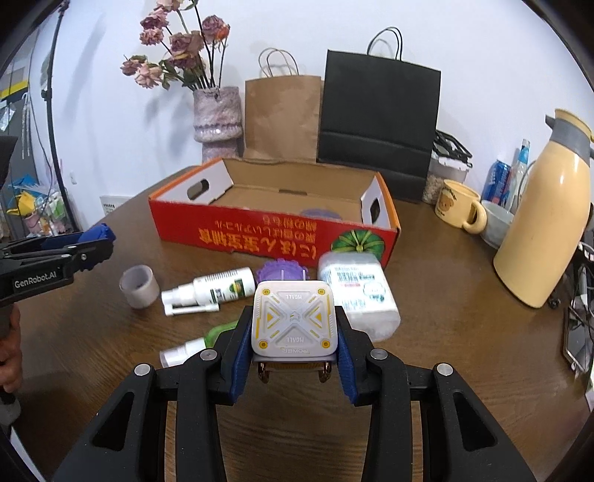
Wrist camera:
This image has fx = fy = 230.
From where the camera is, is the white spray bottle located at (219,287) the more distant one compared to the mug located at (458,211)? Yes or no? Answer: no
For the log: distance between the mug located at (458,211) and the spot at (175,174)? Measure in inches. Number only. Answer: 29.1
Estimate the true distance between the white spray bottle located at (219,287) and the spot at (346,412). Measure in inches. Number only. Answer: 6.2
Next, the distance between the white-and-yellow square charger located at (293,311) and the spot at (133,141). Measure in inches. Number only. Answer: 38.8
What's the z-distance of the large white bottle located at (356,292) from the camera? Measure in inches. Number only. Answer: 7.3
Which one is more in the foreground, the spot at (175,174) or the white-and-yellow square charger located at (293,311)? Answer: white-and-yellow square charger located at (293,311)
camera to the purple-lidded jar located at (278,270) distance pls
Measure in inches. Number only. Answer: 9.3
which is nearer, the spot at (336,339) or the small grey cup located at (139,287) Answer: spot at (336,339)
